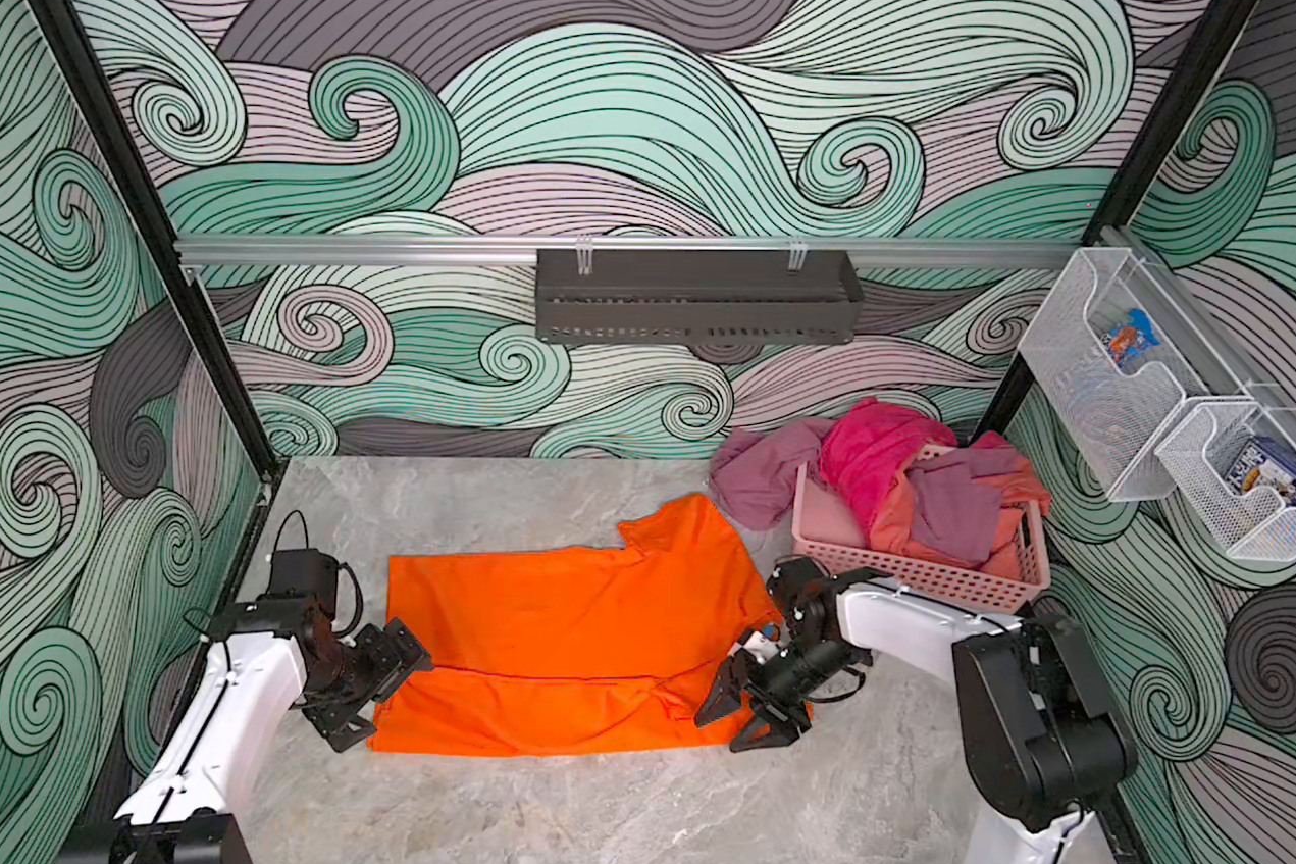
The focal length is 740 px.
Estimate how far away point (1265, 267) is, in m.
0.739
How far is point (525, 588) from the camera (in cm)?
106.7
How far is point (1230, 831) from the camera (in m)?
0.783
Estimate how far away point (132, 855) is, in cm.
44.1
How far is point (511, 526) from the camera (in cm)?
116.7
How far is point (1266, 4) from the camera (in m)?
0.742
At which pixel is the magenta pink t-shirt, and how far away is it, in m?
(869, 448), 1.089 m
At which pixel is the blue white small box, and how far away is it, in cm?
(1261, 462), 68.0 cm
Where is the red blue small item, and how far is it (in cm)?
(1137, 332), 84.1 cm
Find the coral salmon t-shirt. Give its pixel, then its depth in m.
(1020, 493), 1.086 m
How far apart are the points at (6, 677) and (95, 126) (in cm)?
61.1
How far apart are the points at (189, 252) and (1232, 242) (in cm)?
121.3
